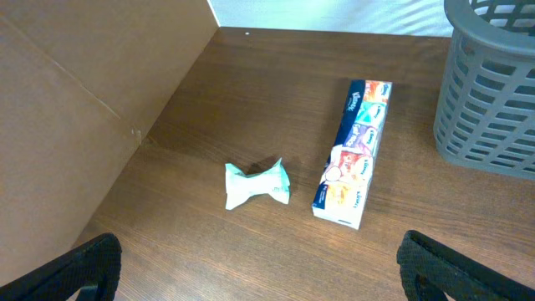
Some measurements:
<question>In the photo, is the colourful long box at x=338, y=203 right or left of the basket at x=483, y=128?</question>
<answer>left</answer>
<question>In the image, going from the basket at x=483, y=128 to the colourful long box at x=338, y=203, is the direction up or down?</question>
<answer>down</answer>
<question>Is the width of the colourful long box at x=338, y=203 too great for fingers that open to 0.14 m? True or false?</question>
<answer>false</answer>
